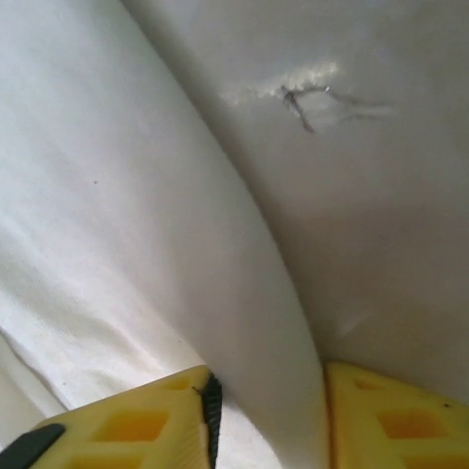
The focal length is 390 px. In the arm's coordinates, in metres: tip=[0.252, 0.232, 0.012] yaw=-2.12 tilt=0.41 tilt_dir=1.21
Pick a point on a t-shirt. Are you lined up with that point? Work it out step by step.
T-shirt: at (104, 216)
Spot straight below the gripper: (271, 383)
Gap right in the image: about -0.039 m
Gap up in the image: about 0.039 m
Image right, in the arm's axes = (cos(yaw), sin(yaw)) = (cos(-2.12), sin(-2.12)) = (-0.522, -0.853)
Image up, in the arm's axes = (-sin(yaw), cos(yaw)) = (0.853, -0.522)
Move = gap right * image right + gap up * image up = -0.039 * (-0.522, -0.853) + 0.039 * (0.853, -0.522) = (0.054, 0.013) m
Target = tip + move = (0.252, 0.232) + (0.054, 0.013) = (0.306, 0.245) m
Distance to move = sqrt(0.054^2 + 0.013^2) = 0.056 m
Lined up (within 0.02 m)? 0.056 >= 0.02, so no
